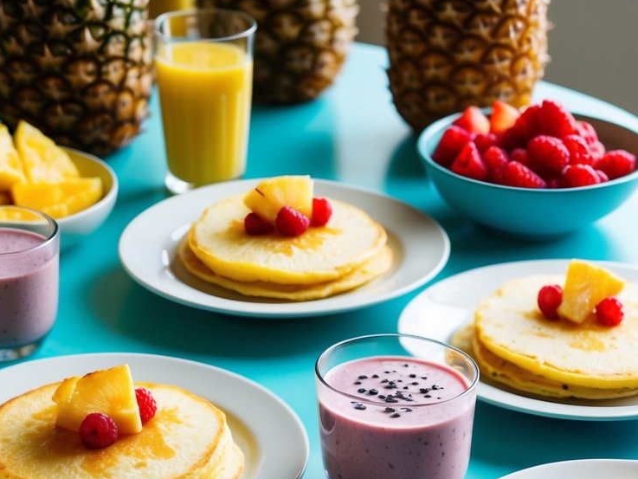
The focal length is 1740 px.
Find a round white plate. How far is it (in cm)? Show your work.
Location: (192, 292)
Edges: (119, 254), (447, 250)
Size in pixels = √((447 - 119)² + (254 - 250)²) = 328 px
True size ≈ 20.6 cm
Depth = focal length · true size / size in pixels = 1740 · 20.6 / 328 = 109.3 cm
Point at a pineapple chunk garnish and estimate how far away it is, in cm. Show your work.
Location: (99, 399)
Edges: (53, 399), (136, 400)
Size in pixels = √((136 - 53)² + (400 - 399)²) = 83 px
True size ≈ 4.1 cm
Depth = focal length · true size / size in pixels = 1740 · 4.1 / 83 = 86.0 cm
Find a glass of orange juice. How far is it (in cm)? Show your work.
Location: (203, 93)
Edges: (203, 184), (206, 9)
Size in pixels = √((206 - 203)² + (184 - 9)²) = 175 px
True size ≈ 12.3 cm
Depth = focal length · true size / size in pixels = 1740 · 12.3 / 175 = 122.3 cm
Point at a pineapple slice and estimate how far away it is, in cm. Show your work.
Location: (58, 196)
Edges: (13, 197), (101, 194)
Size in pixels = √((101 - 13)² + (197 - 194)²) = 88 px
True size ≈ 5.7 cm
Depth = focal length · true size / size in pixels = 1740 · 5.7 / 88 = 112.7 cm
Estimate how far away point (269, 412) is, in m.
0.910
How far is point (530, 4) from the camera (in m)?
1.256
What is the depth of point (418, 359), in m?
0.886
